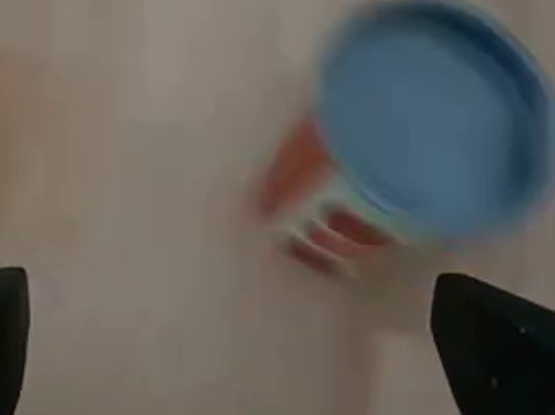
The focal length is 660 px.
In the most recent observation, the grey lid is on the right.
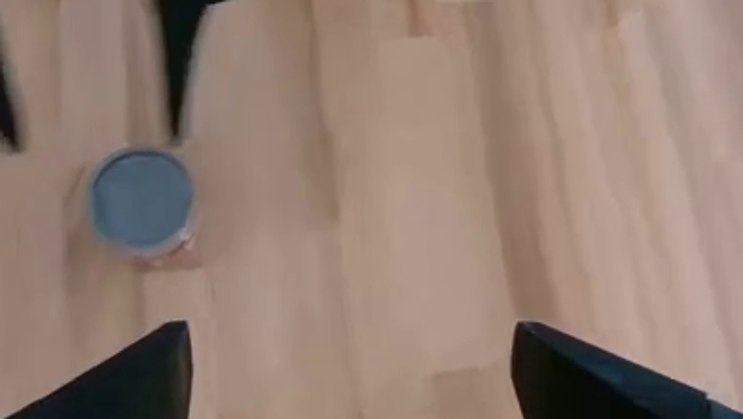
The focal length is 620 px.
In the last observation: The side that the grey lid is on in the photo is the left.
